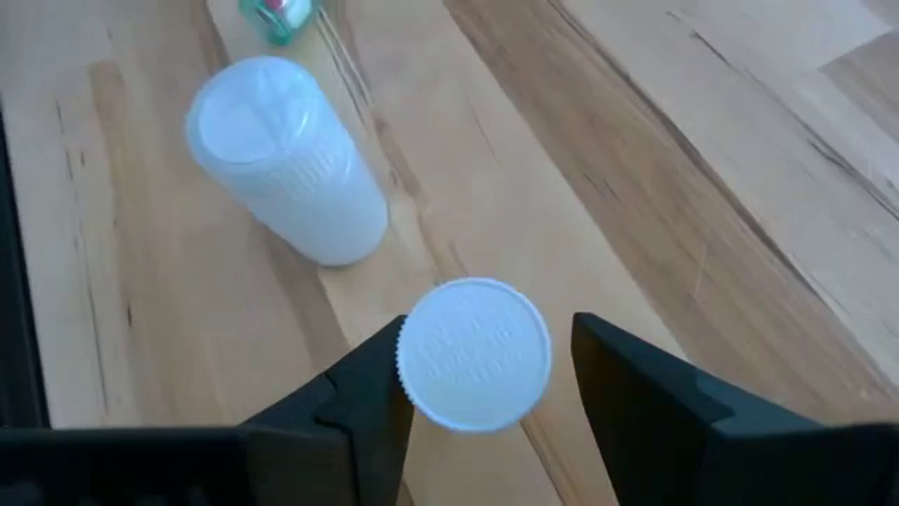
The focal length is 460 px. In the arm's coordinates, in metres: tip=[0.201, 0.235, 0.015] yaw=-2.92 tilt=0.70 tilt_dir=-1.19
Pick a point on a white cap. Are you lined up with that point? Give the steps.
White cap: at (472, 346)
Going straight down, the gripper lands at: (502, 330)
Gap right in the image ≈ -0.003 m
Gap up in the image ≈ -0.009 m
Image right, in the arm's axes = (cos(yaw), sin(yaw)) = (cos(-2.92), sin(-2.92)) = (-0.976, -0.220)
Image up, in the arm's axes = (-sin(yaw), cos(yaw)) = (0.220, -0.976)
Move = gap right * image right + gap up * image up = -0.003 * (-0.976, -0.220) + (-0.009) * (0.220, -0.976) = (0.001, 0.009) m
New position = tip + move = (0.201, 0.235) + (0.001, 0.009) = (0.202, 0.244) m
Distance to move = sqrt(0.001^2 + 0.009^2) = 0.009 m
Lined up (within 0.02 m)? 0.009 < 0.02, so yes
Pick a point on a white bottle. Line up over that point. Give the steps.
White bottle: at (270, 141)
Going straight down, the gripper lands at: (502, 330)
Gap right in the image ≈ -0.046 m
Gap up in the image ≈ 0.034 m
Image right, in the arm's axes = (cos(yaw), sin(yaw)) = (cos(-2.92), sin(-2.92)) = (-0.976, -0.220)
Image up, in the arm's axes = (-sin(yaw), cos(yaw)) = (0.220, -0.976)
Move = gap right * image right + gap up * image up = -0.046 * (-0.976, -0.220) + 0.034 * (0.220, -0.976) = (0.052, -0.023) m
New position = tip + move = (0.201, 0.235) + (0.052, -0.023) = (0.253, 0.212) m
Distance to move = sqrt(0.052^2 + (-0.023)^2) = 0.057 m
Lined up to begin with (within 0.02 m)? 0.057 >= 0.02, so no
